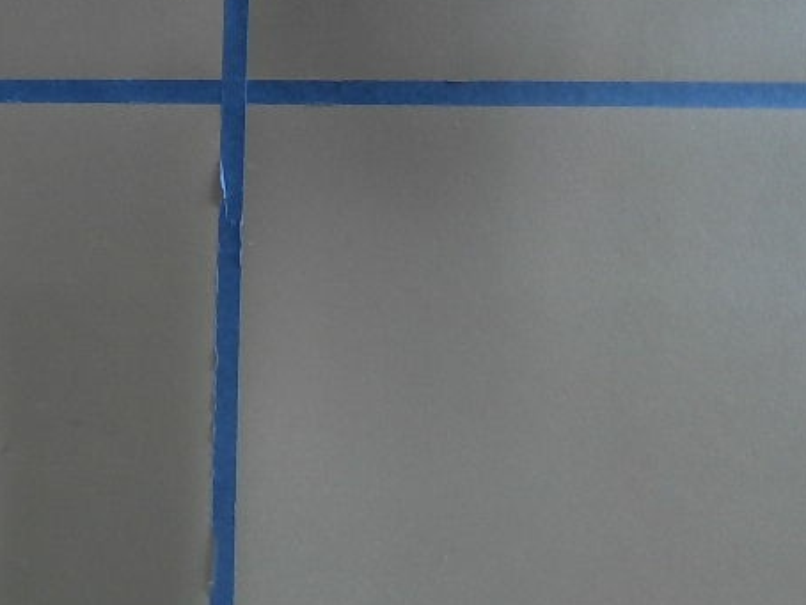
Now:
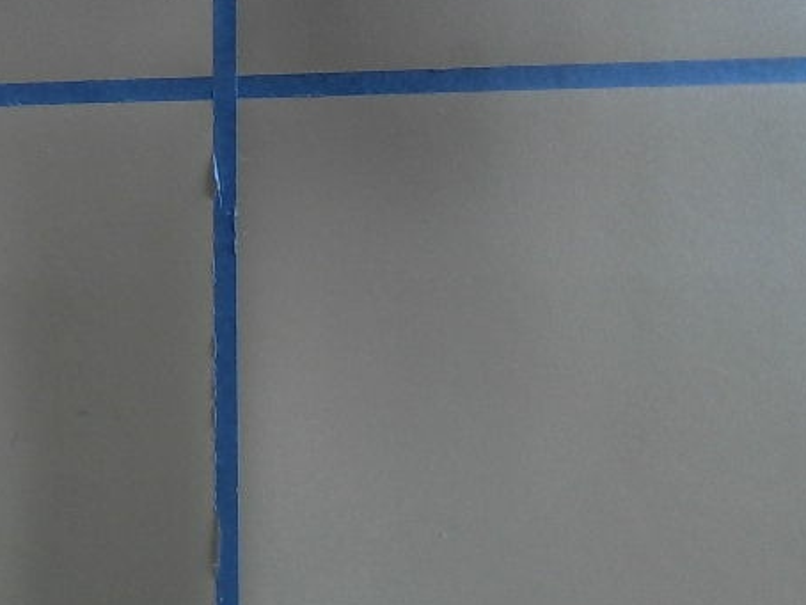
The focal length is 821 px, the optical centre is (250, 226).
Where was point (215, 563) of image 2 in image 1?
[210, 580]
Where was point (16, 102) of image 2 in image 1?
[16, 99]
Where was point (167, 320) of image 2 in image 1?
[167, 330]
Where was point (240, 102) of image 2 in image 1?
[249, 107]
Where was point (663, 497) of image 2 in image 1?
[667, 525]
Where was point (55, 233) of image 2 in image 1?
[53, 237]
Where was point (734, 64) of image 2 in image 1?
[756, 87]
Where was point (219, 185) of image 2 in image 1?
[225, 193]
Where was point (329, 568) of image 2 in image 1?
[326, 588]
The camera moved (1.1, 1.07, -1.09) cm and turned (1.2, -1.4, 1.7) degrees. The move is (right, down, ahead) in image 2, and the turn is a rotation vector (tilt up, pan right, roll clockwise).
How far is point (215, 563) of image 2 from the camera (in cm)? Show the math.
In image 1: (210, 580)
Lens distortion: small
With the camera's turn undone = (210, 580) rotated by (-1.2, 1.4, -1.7) degrees = (241, 601)
Shift in y = 601 - 563 = 38 px
Pixels from centre = 601 - 226 = 375 px
Depth = (focal length · move down - pixels from centre · move ahead) / shift = (821 · 1.07 - 375 · (-1.09)) / 38 = (878.47 - (-408.75)) / 38 = 1287.22 / 38 = 33.9 cm
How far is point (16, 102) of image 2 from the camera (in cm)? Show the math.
In image 1: (16, 99)
Lens distortion: small
With the camera's turn undone = (16, 99) rotated by (-1.2, 1.4, -1.7) degrees = (35, 124)
Shift in y = 124 - 102 = 22 px
Pixels from centre = 124 - 226 = -102 px
Depth = (focal length · move down - pixels from centre · move ahead) / shift = (821 · 1.07 - (-102) · (-1.09)) / 22 = (878.47 - 111.18) / 22 = 767.29 / 22 = 34.9 cm
